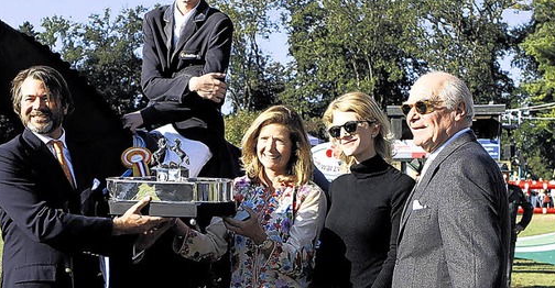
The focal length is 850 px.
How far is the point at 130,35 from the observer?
7006cm

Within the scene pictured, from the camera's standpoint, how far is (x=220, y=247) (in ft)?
15.1

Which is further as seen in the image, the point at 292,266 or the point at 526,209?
the point at 526,209

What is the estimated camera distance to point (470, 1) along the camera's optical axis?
63.4m

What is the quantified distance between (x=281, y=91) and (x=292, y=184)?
64192 mm

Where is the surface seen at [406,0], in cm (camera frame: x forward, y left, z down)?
(6488, -983, -1092)

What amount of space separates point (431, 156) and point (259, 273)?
1223mm

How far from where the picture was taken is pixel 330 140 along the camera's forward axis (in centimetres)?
479

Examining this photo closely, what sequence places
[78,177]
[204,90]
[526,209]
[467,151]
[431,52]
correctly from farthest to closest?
[431,52] > [526,209] > [204,90] > [78,177] > [467,151]

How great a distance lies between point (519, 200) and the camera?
14327mm

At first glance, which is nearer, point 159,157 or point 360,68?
point 159,157

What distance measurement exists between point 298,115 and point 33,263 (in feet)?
5.62

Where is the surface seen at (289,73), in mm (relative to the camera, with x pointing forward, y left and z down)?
(69560, -942, -5792)

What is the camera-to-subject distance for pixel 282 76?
69.3 m

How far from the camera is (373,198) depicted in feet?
14.6

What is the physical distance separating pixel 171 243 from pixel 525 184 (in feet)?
103

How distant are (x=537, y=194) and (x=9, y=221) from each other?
3964 cm

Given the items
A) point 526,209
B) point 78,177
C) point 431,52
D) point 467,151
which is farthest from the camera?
point 431,52

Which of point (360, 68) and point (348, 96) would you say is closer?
point (348, 96)

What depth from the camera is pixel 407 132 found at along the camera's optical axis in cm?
2298

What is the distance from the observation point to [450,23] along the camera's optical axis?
63511mm

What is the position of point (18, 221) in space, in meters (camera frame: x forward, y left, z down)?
(3.82, 1.16, 0.35)

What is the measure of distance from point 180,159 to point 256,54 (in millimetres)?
62074
